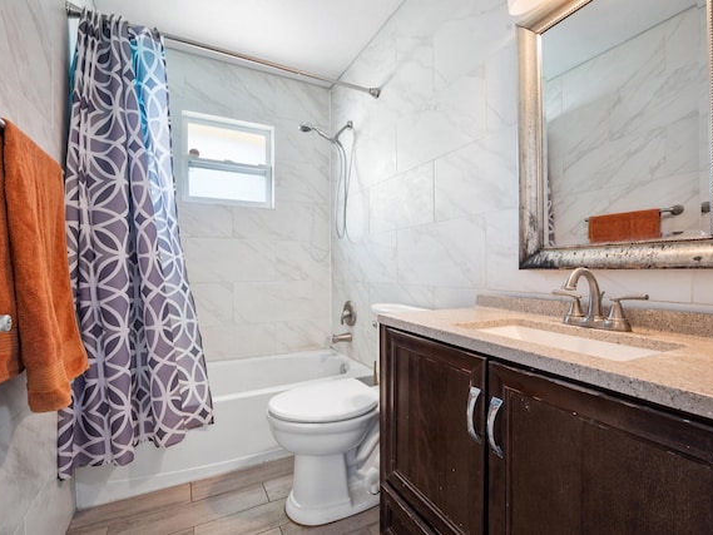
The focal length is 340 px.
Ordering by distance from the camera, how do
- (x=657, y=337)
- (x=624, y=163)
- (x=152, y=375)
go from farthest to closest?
(x=152, y=375) → (x=624, y=163) → (x=657, y=337)

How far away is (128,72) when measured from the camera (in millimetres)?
1534

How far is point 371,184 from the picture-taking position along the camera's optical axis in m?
2.19

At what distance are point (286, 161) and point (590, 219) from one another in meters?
2.04

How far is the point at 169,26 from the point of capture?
6.65 ft

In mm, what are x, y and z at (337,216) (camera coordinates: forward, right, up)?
(2628, -147, 391)

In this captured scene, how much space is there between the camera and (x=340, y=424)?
1395 millimetres

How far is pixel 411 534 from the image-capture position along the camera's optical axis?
1.06 metres

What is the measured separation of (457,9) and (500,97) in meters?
0.53

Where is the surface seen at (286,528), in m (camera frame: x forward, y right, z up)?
(1.42, -0.29, -1.08)

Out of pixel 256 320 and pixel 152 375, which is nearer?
pixel 152 375

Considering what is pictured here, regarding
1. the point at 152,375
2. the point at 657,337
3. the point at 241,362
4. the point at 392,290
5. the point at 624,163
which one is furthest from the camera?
the point at 241,362

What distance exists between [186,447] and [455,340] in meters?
1.60

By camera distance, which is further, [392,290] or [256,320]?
[256,320]

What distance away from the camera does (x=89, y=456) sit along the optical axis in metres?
1.41

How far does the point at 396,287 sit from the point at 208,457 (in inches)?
53.1

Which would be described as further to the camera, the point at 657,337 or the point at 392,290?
the point at 392,290

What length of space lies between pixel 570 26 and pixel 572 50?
0.08m

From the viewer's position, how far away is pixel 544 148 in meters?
1.21

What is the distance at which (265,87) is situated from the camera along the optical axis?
97.8 inches

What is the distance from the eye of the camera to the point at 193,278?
7.49 ft

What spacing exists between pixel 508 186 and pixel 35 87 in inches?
67.5

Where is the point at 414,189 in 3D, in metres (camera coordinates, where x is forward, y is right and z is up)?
(1.81, 0.30, 0.41)
